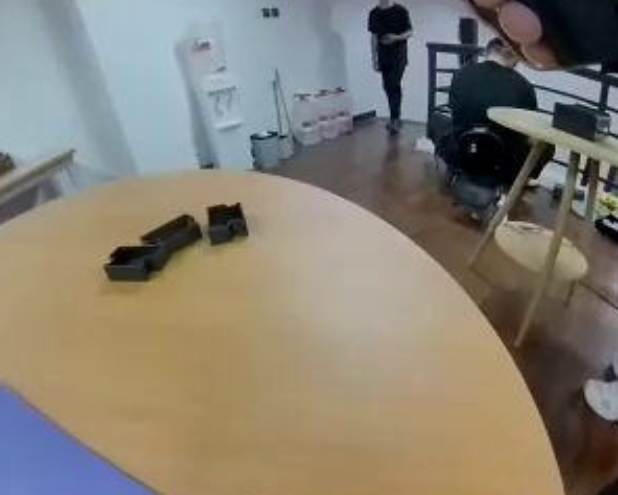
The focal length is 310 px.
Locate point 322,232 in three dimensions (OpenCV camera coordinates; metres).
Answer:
(0.012, -0.013, 0.285)

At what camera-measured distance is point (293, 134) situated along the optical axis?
11.913 feet

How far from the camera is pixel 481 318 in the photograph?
0.192 metres

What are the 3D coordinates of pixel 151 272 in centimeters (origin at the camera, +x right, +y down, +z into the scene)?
(-13.1, 1.6, 24.7)

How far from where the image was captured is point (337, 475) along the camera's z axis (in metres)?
0.110

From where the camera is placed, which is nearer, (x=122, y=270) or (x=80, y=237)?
(x=122, y=270)

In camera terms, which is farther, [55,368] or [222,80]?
[222,80]

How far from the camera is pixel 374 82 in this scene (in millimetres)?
4568

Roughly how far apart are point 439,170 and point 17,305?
10.018ft

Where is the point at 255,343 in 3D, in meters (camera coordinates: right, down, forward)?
(-0.029, 0.055, 0.175)

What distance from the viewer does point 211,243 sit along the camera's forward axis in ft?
0.904

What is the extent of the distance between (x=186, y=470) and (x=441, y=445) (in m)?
0.116

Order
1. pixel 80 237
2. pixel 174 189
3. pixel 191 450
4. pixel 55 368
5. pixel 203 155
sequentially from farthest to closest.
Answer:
1. pixel 203 155
2. pixel 174 189
3. pixel 80 237
4. pixel 55 368
5. pixel 191 450

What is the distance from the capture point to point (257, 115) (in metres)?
3.331

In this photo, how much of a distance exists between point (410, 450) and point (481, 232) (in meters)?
2.072

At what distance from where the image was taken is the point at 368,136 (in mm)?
3866

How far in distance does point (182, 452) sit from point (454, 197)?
90.72 inches

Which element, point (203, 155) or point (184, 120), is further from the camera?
point (203, 155)

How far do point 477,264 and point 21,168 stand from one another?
96.63 inches

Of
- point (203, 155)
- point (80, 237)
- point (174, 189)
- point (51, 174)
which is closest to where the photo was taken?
point (80, 237)

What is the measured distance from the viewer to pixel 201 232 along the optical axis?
0.968ft

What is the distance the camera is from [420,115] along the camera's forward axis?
182.45 inches

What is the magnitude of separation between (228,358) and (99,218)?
34.4 cm
